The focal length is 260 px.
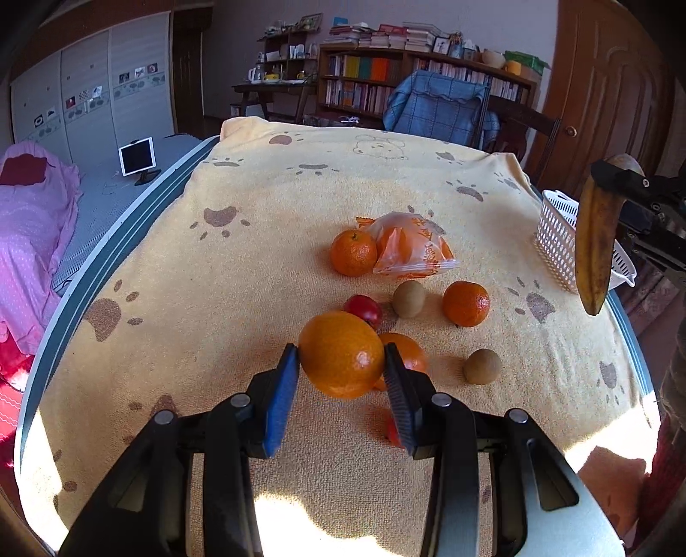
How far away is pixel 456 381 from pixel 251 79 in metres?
2.851

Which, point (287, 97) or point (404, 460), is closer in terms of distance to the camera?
point (404, 460)

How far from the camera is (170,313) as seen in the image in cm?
18.2

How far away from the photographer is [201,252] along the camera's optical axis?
23.2cm

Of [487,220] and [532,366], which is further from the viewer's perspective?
[487,220]

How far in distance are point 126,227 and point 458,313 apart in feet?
1.315

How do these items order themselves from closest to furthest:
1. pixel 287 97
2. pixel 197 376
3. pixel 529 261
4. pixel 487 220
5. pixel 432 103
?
pixel 197 376 → pixel 529 261 → pixel 487 220 → pixel 432 103 → pixel 287 97

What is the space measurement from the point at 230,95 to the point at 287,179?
4339mm

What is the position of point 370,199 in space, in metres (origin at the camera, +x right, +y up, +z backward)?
(0.036, 0.103, -0.313)

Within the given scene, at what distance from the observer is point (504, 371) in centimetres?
17.6

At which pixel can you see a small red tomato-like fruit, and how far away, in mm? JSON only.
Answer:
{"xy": [365, 309], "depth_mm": 180}

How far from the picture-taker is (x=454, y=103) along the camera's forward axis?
104.7 centimetres

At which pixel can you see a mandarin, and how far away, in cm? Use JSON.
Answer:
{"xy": [465, 303], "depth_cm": 18.5}

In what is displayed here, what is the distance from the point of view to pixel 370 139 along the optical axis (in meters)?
0.463

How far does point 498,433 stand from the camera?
6.0 centimetres

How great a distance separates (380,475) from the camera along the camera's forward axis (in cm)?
12.2

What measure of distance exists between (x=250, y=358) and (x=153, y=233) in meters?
0.182

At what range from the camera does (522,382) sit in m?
0.168

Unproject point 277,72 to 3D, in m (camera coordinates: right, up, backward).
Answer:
(-0.669, 2.225, -2.079)
